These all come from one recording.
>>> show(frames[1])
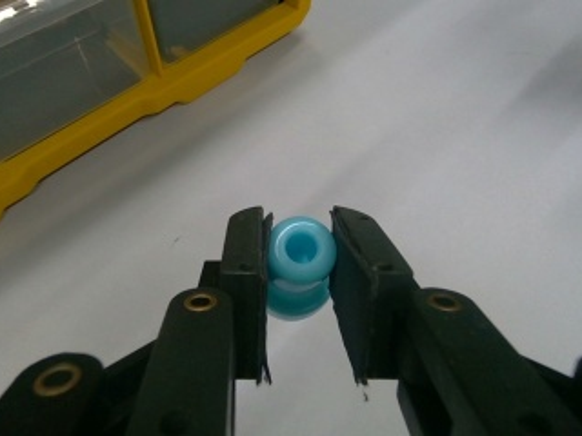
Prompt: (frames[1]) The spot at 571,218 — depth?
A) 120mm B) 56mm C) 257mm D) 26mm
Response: C) 257mm

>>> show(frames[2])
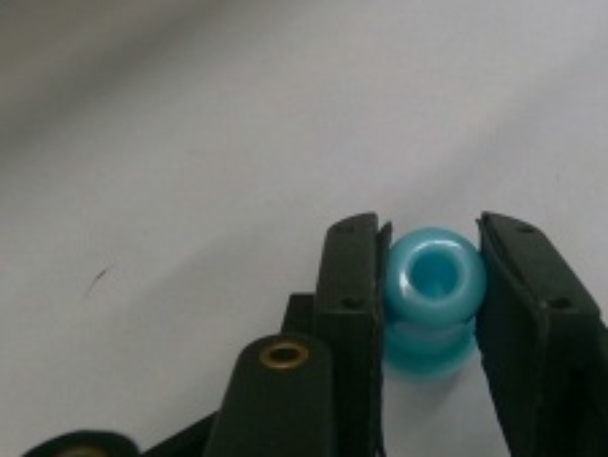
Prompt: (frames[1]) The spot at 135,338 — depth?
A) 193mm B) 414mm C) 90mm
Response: A) 193mm

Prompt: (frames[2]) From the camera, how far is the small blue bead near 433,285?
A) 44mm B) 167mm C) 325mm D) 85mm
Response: D) 85mm

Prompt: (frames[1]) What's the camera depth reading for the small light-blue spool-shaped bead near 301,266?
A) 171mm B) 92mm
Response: B) 92mm

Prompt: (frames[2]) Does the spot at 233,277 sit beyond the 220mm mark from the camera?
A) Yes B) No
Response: B) No

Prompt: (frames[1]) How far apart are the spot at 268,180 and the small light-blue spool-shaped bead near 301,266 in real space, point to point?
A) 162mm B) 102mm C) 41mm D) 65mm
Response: A) 162mm

